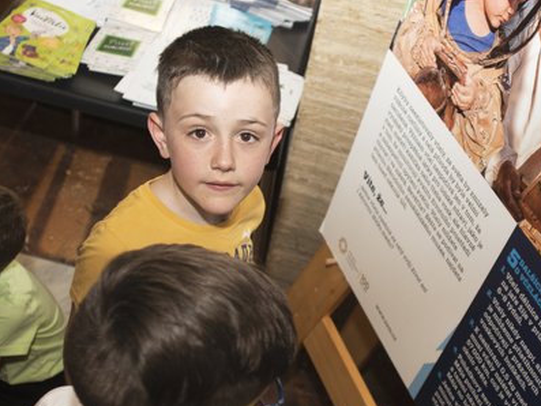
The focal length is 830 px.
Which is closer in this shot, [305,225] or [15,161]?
[305,225]

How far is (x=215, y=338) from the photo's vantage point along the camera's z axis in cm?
114

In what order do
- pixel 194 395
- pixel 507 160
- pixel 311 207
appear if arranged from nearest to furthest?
pixel 194 395 → pixel 507 160 → pixel 311 207

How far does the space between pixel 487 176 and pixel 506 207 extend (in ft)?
0.28

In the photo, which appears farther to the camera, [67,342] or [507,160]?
[507,160]

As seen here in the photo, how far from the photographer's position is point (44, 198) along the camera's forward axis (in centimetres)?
362

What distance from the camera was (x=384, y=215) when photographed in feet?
6.79

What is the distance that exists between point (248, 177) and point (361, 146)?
0.44 meters

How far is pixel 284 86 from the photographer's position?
2.85 metres

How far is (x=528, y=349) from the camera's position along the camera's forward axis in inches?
62.7

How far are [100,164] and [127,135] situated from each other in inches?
9.9

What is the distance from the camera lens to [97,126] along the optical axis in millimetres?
4046

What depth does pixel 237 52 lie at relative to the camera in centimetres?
183

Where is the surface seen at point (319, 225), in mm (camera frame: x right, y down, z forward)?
(172, 79, 2873)

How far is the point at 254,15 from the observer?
3.18 m

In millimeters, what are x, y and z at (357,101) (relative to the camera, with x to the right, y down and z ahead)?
(269, -306, 2548)

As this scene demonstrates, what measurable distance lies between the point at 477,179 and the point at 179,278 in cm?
80

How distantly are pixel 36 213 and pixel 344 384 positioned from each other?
168cm

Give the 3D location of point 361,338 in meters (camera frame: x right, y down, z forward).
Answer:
(0.31, 0.46, 2.74)

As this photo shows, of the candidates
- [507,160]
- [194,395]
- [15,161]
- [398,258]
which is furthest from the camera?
[15,161]

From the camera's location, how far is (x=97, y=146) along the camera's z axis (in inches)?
155

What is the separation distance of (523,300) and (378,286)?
60 cm

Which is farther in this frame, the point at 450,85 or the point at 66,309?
the point at 66,309
